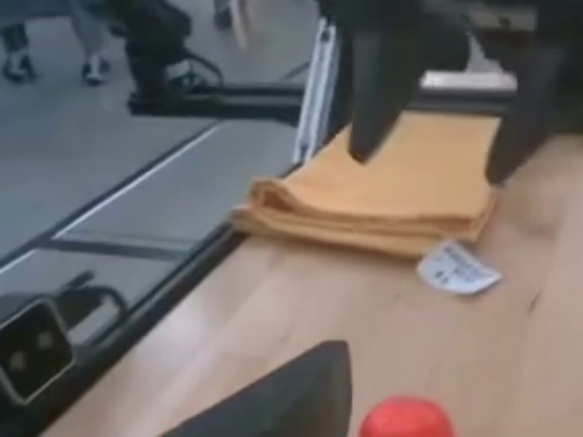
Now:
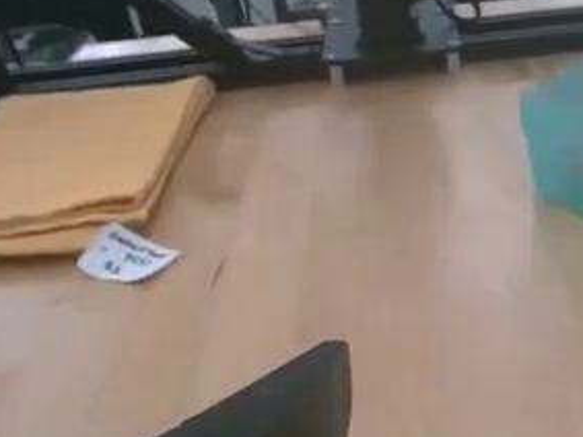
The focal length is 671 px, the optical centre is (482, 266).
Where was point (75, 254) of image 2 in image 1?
[415, 259]
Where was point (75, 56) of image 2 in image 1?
[425, 81]
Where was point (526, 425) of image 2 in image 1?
out of view
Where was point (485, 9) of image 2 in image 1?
out of view
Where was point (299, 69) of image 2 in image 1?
out of view
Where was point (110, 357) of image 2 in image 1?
[436, 357]
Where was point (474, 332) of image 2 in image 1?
out of view
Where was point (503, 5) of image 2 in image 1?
out of view
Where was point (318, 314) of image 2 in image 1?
out of view
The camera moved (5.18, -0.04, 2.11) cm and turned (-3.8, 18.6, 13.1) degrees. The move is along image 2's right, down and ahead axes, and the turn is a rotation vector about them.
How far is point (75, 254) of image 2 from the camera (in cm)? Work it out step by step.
Same point in image 1: (415, 259)
Lens distortion: small
Corrected for the turn = (415, 259) rotated by (3.8, -18.6, -13.1) degrees = (175, 255)
Disparity in x = 175 - 75 = 100 px
Pixels from centre = 175 - 482 = -307 px
Depth = (focal length * move right - pixels from centre * move ahead) / disparity = (671 * 5.18 - (-307) * 2.11) / 100 = (3475.78 - (-647.77)) / 100 = 4123.55 / 100 = 41.2 cm
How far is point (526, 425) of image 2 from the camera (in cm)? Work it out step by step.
Same point in image 1: out of view, so can't triangulate
Depth by eye: about 28.8 cm
